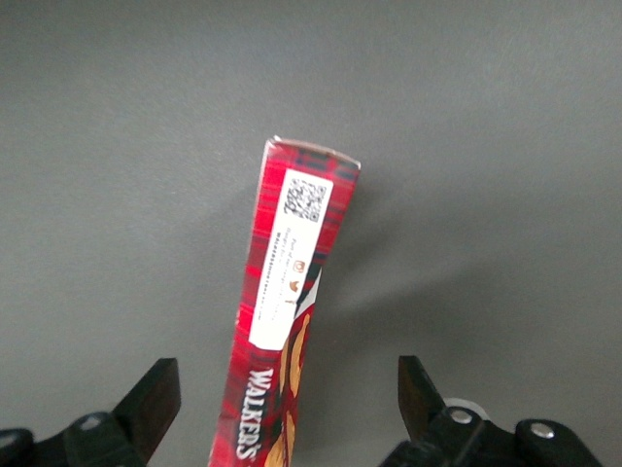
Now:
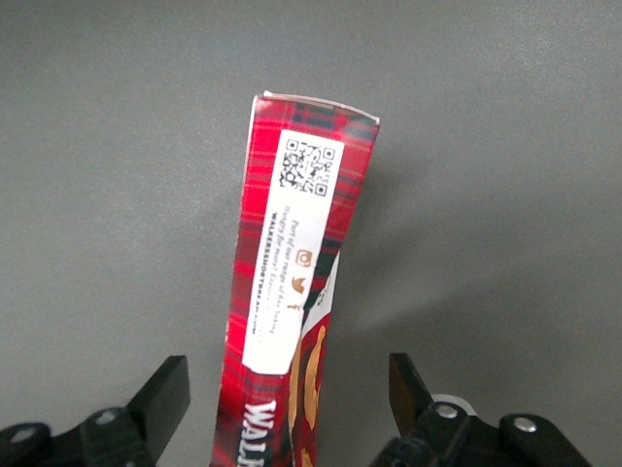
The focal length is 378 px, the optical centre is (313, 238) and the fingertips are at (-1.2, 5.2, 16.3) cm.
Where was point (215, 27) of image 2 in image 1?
[228, 53]
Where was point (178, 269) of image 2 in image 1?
[186, 260]
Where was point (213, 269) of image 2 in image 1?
[217, 261]
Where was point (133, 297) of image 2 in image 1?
[146, 282]
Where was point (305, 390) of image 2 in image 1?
[291, 365]
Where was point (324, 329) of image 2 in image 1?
[308, 316]
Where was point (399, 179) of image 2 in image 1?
[379, 195]
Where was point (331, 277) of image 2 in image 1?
[317, 280]
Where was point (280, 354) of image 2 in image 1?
[278, 335]
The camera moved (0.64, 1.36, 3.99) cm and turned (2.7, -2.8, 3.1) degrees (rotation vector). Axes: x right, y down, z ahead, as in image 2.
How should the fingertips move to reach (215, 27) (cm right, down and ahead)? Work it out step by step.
Match in image 1: (228, 53)
Lens distortion: small
Without the rotation = (228, 53) rotated by (-2.7, 2.8, -3.1) degrees = (240, 81)
Parallax in y = 81 - 27 = 54 px
Pixels from centre = 81 - 238 = -157 px
Depth = (focal length * move down - pixels from centre * move ahead) / parallax = (378 * 1.36 - (-157) * 3.99) / 54 = (514.08 - (-626.43)) / 54 = 1140.51 / 54 = 21.1 cm
Right of the camera = (x - centre x) * depth / focal length = (215 - 313) * 21.1 / 378 = -5.5 cm
Down from the camera = (y - centre y) * depth / focal length = (27 - 238) * 21.1 / 378 = -11.8 cm
Offset = (right, down, depth) - fingertips = (-5.5, -11.8, 21.1) - (-1.2, 5.2, 16.3) = (-4.3, -17.0, 4.8) cm
Between the fingers? no
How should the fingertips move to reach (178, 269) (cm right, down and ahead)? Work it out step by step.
Match in image 1: (186, 260)
Lens distortion: small
Without the rotation = (186, 260) rotated by (-2.7, 2.8, -3.1) degrees = (208, 284)
Parallax in x = 208 - 178 = 30 px
Pixels from centre = 208 - 313 = -105 px
Depth = (focal length * move right - pixels from centre * move ahead) / parallax = (378 * 0.64 - (-105) * 3.99) / 30 = (241.92 - (-418.95)) / 30 = 660.87 / 30 = 22.0 cm
Right of the camera = (x - centre x) * depth / focal length = (178 - 313) * 22.0 / 378 = -7.9 cm
Down from the camera = (y - centre y) * depth / focal length = (269 - 238) * 22.0 / 378 = 1.8 cm
Offset = (right, down, depth) - fingertips = (-7.9, 1.8, 22.0) - (-1.2, 5.2, 16.3) = (-6.7, -3.4, 5.7) cm
Between the fingers? no
